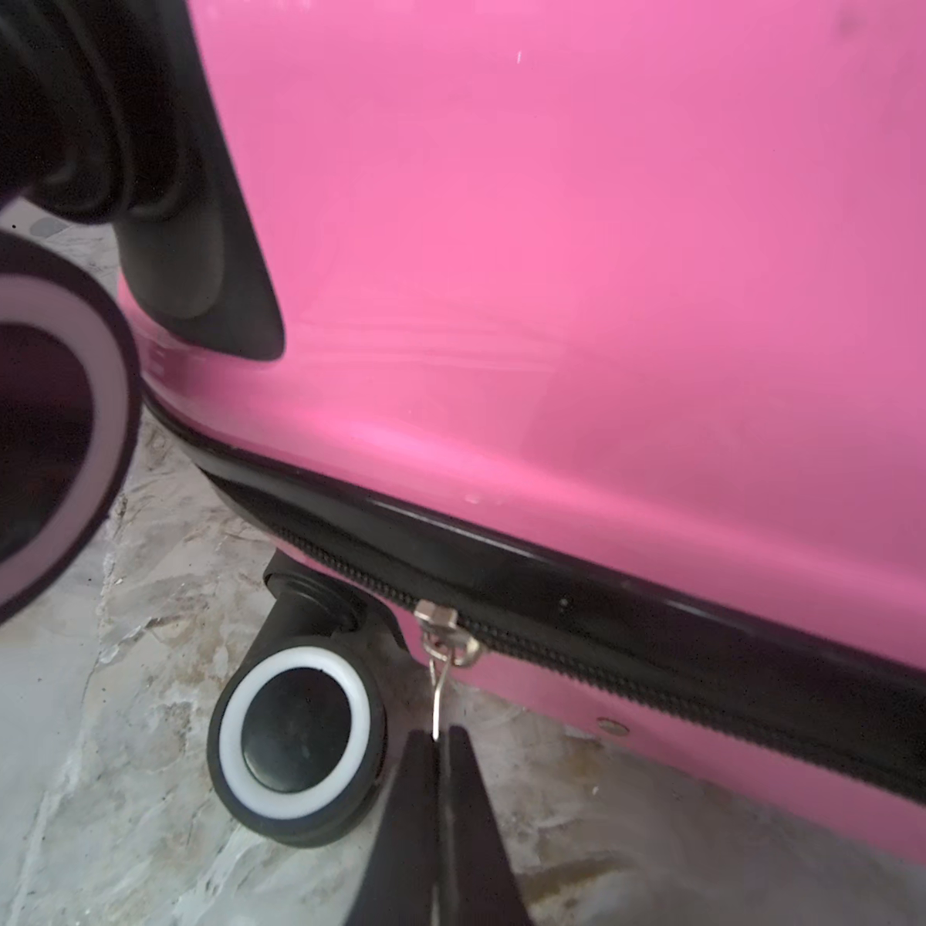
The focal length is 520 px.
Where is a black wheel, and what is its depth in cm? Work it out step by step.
Location: (295, 744)
Edge pixels: (210, 727), (384, 753)
Size in pixels = sqrt((384 - 210)^2 + (753 - 727)^2) = 176 px
Physical size ≈ 5.6 cm
Depth = focal length * physical size / size in pixels = 520 * 5.6 / 176 = 16.5 cm
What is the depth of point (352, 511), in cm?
9.3
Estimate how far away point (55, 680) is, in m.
0.229
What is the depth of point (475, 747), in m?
0.197
